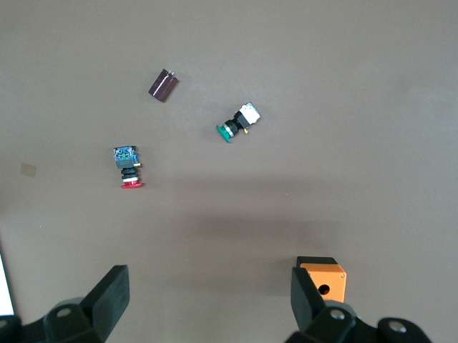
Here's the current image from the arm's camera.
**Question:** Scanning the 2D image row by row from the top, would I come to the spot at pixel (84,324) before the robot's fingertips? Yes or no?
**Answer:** No

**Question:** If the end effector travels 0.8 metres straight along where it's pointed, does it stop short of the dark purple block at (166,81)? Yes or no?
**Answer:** No

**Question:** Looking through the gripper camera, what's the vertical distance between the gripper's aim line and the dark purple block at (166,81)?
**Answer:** 0.18 metres up

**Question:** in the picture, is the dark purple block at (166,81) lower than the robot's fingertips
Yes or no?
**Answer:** No

